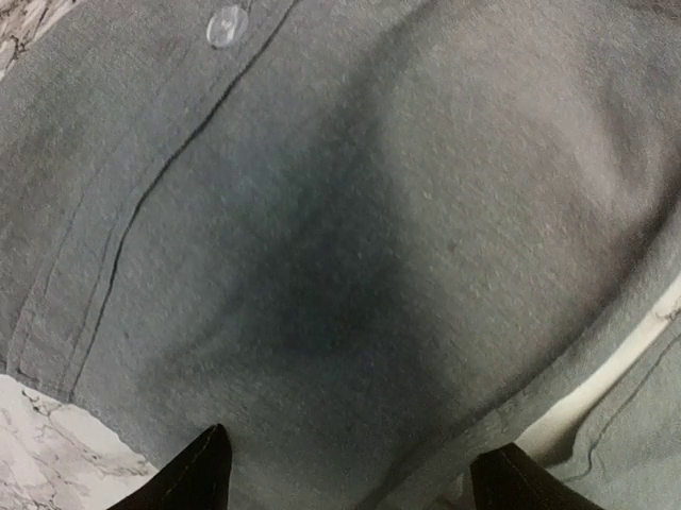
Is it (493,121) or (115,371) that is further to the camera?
(115,371)

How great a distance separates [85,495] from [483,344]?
7.55 inches

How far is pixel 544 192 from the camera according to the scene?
8.5 cm

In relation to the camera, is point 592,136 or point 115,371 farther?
point 115,371

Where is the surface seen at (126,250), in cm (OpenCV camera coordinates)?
(-7.2, -0.4, 10.1)

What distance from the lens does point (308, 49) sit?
3.55 inches

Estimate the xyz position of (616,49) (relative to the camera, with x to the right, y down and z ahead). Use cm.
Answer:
(8.9, -7.1, 8.1)

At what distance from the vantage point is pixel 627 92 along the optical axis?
0.267 ft

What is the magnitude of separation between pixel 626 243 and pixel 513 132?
4.7 centimetres

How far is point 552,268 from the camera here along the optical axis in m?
0.09

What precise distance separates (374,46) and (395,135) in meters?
0.03

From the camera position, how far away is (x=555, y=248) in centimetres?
8.7

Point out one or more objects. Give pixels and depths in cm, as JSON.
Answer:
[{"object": "button", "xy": [227, 23], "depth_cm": 9.0}]

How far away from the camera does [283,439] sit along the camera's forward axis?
0.330 ft

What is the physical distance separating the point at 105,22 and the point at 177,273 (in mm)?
102

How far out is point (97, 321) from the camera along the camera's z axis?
10.5 cm

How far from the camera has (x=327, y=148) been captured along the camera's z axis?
0.09 meters
